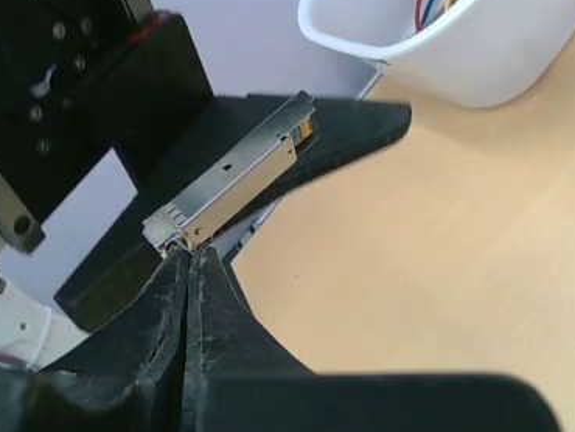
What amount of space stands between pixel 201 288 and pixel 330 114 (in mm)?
111

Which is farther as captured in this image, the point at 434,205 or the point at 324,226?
the point at 324,226

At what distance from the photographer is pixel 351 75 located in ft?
2.756

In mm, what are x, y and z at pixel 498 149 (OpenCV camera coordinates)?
(197, -63, 603)

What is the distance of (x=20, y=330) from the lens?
499 mm

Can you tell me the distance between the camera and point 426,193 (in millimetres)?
646

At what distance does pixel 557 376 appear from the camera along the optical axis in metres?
0.473

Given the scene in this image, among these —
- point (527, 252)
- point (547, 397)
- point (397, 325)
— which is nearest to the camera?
point (547, 397)

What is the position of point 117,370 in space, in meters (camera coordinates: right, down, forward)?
(-0.021, 0.019, 0.075)

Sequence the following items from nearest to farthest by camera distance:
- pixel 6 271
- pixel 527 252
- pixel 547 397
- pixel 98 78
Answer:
pixel 98 78, pixel 547 397, pixel 527 252, pixel 6 271

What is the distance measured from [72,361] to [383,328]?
1.804 feet

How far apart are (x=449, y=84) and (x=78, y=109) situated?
1.498 ft

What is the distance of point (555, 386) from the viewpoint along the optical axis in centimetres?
47.2

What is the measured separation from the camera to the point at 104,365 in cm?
7.7

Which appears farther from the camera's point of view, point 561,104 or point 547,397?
point 561,104

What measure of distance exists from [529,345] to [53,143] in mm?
419

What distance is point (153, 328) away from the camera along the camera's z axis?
0.091 m

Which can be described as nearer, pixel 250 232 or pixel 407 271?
pixel 407 271

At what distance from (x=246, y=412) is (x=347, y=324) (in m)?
0.624

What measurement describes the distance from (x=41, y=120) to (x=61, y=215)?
0.669 m

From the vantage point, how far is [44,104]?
0.615 feet

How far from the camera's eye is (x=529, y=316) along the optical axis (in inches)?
20.03

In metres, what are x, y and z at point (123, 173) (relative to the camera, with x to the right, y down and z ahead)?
(-0.222, -0.058, 0.811)
